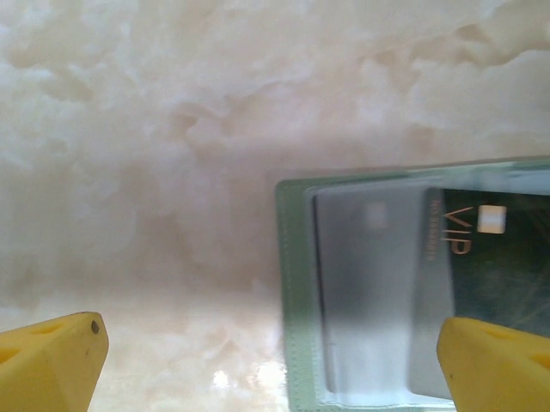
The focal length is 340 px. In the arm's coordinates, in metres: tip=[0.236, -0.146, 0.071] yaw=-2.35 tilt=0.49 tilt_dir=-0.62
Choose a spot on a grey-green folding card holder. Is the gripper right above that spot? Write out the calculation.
Grey-green folding card holder: at (312, 375)
Spot straight below the gripper: (282, 287)
Error right in the image: about 0.014 m
Error up in the image: about -0.040 m
Image right, in the arm's axes = (cos(yaw), sin(yaw)) = (cos(-2.35), sin(-2.35)) = (-0.703, -0.711)
Image up, in the arm's axes = (-sin(yaw), cos(yaw)) = (0.711, -0.703)
Move = error right * image right + error up * image up = 0.014 * (-0.703, -0.711) + (-0.040) * (0.711, -0.703) = (-0.038, 0.018) m
Goal = tip + move = (0.236, -0.146) + (-0.038, 0.018) = (0.198, -0.128) m
Distance to move = sqrt((-0.038)^2 + 0.018^2) = 0.042 m
Lined up (within 0.02 m)? 0.042 >= 0.02, so no
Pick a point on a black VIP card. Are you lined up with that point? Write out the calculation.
Black VIP card: at (491, 235)
Spot straight below the gripper: (282, 287)
Error right in the image: about 0.086 m
Error up in the image: about 0.026 m
Image right, in the arm's axes = (cos(yaw), sin(yaw)) = (cos(-2.35), sin(-2.35)) = (-0.703, -0.711)
Image up, in the arm's axes = (-sin(yaw), cos(yaw)) = (0.711, -0.703)
Move = error right * image right + error up * image up = 0.086 * (-0.703, -0.711) + 0.026 * (0.711, -0.703) = (-0.042, -0.079) m
Goal = tip + move = (0.236, -0.146) + (-0.042, -0.079) = (0.194, -0.225) m
Distance to move = sqrt((-0.042)^2 + (-0.079)^2) = 0.089 m
Lined up (within 0.02 m)? 0.089 >= 0.02, so no
